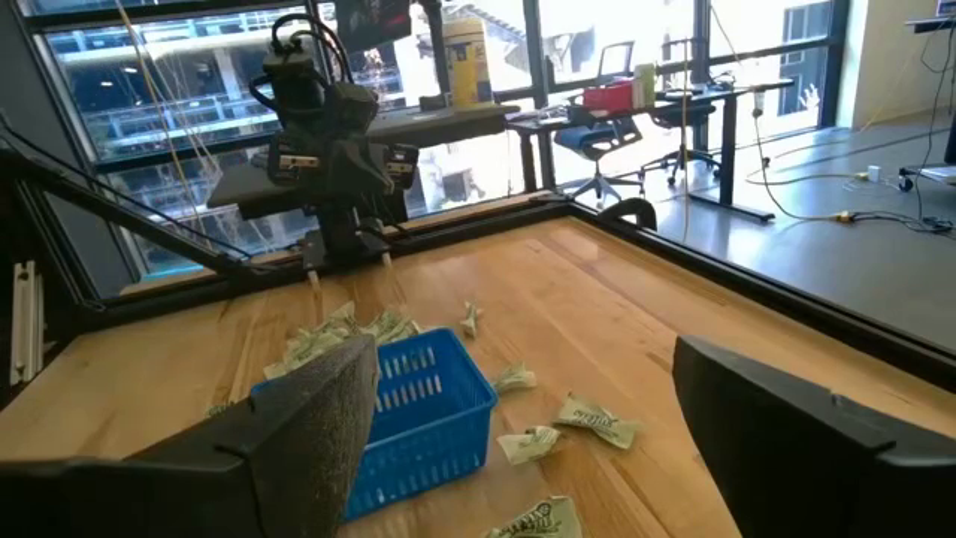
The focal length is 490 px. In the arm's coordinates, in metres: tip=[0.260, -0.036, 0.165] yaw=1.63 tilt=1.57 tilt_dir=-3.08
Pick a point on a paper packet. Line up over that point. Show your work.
Paper packet: pixel (583, 413)
Going straight down, the gripper lands: below the image
Gap right in the image ≈ 0.031 m
Gap up in the image ≈ 0.211 m
Image right, in the arm's axes = (cos(yaw), sin(yaw)) = (cos(1.63), sin(1.63)) = (-0.059, 0.998)
Image up, in the arm's axes = (-sin(yaw), cos(yaw)) = (-0.998, -0.059)
Move = gap right × image right + gap up × image up = 0.031 × (-0.059, 0.998) + 0.211 × (-0.998, -0.059) = (-0.212, 0.018) m
New position = tip + move = (0.260, -0.036) + (-0.212, 0.018) = (0.048, -0.018) m
Distance to move = √((-0.212)² + 0.018²) = 0.213 m
Lined up before the move (within 0.02 m)? 0.213 ≥ 0.02, so no
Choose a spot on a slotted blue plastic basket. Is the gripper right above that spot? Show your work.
Slotted blue plastic basket: pixel (426, 449)
Going straight down, the gripper lands: below the image
Gap right in the image ≈ -0.073 m
Gap up in the image ≈ 0.147 m
Image right, in the arm's axes = (cos(yaw), sin(yaw)) = (cos(1.63), sin(1.63)) = (-0.059, 0.998)
Image up, in the arm's axes = (-sin(yaw), cos(yaw)) = (-0.998, -0.059)
Move = gap right × image right + gap up × image up = -0.073 × (-0.059, 0.998) + 0.147 × (-0.998, -0.059) = (-0.142, -0.082) m
New position = tip + move = (0.260, -0.036) + (-0.142, -0.082) = (0.118, -0.118) m
Distance to move = √((-0.142)² + (-0.082)²) = 0.164 m
Lined up (within 0.02 m)? 0.164 ≥ 0.02, so no
